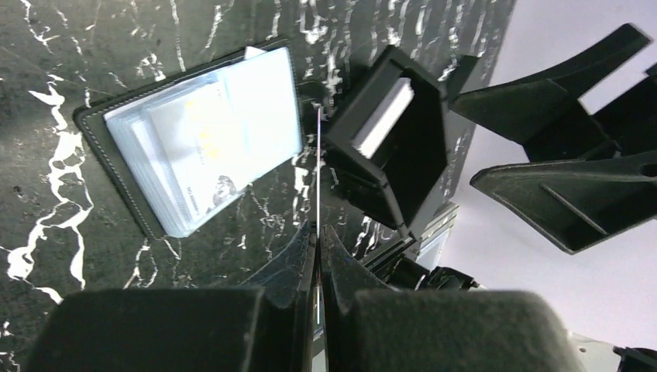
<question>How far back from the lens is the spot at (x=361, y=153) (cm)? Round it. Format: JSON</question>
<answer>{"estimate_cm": 30}</answer>
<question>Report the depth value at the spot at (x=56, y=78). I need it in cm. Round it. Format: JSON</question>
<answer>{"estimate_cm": 17}</answer>
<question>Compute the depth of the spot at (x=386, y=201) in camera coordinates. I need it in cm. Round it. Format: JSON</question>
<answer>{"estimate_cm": 33}</answer>
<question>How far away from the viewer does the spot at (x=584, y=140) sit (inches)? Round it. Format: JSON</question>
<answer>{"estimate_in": 9}</answer>
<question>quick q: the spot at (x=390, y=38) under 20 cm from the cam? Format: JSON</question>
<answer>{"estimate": false}</answer>
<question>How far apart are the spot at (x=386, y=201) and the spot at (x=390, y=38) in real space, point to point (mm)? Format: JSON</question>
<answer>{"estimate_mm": 180}</answer>
